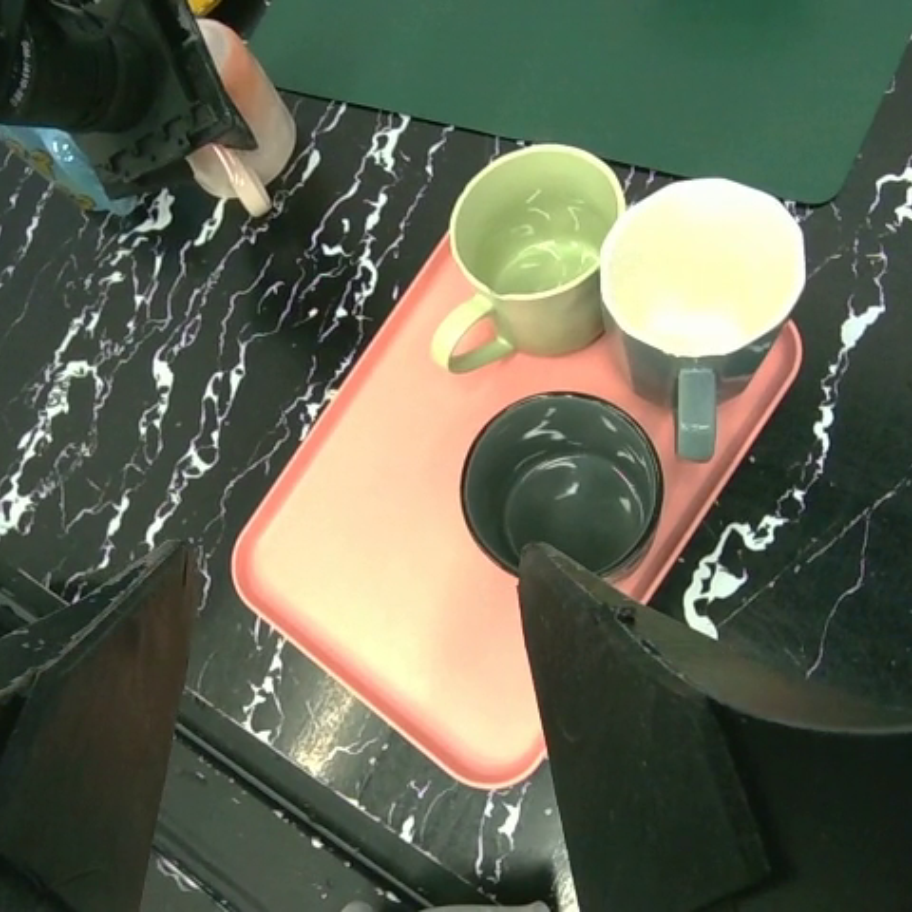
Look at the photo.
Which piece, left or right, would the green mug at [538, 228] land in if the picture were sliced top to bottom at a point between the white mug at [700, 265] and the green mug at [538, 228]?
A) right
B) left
B)
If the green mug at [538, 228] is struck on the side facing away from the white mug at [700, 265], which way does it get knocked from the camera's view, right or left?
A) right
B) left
A)
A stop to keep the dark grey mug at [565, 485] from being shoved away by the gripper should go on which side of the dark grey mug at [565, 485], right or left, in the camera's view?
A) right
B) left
A)
